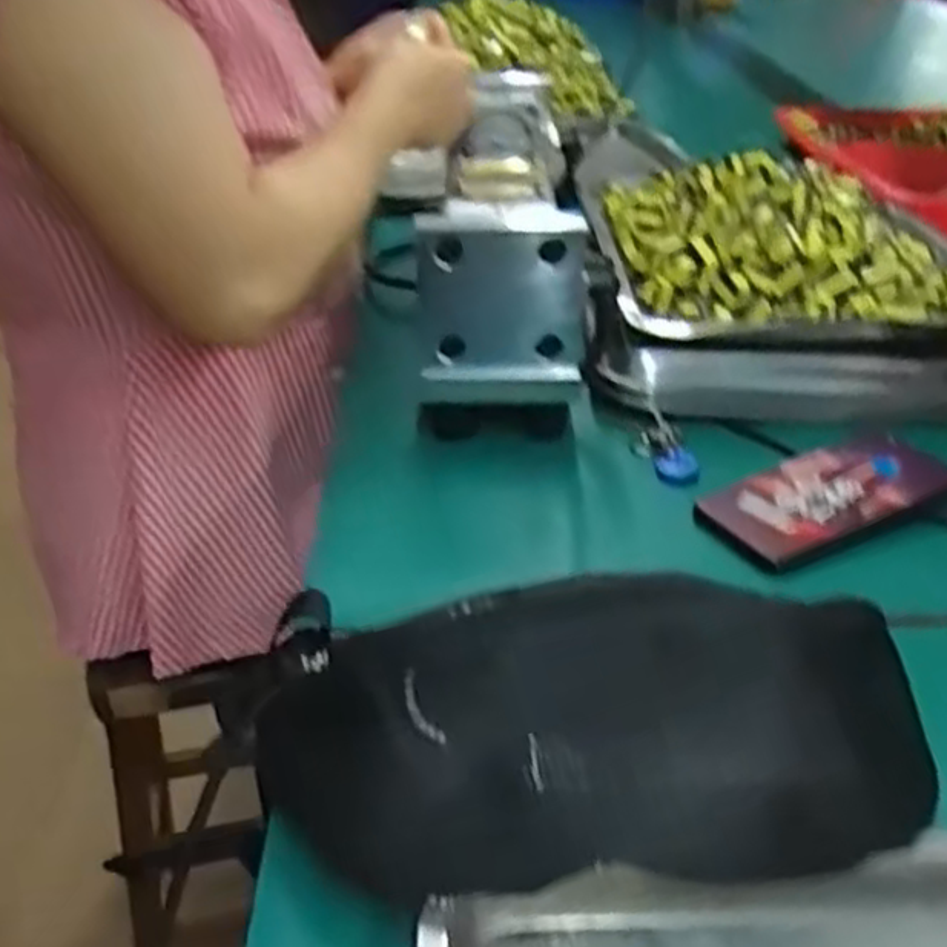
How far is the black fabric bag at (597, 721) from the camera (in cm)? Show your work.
Edge pixels: (256, 759), (917, 712)
Real size ≈ 25.3 cm
Size in the image = sqrt((917 - 256)^2 + (759 - 712)^2) = 663 px
Focal length ≈ 1030 px
Depth = focal length * real size / size in the image = 1030 * 25.3 / 663 = 39.3 cm
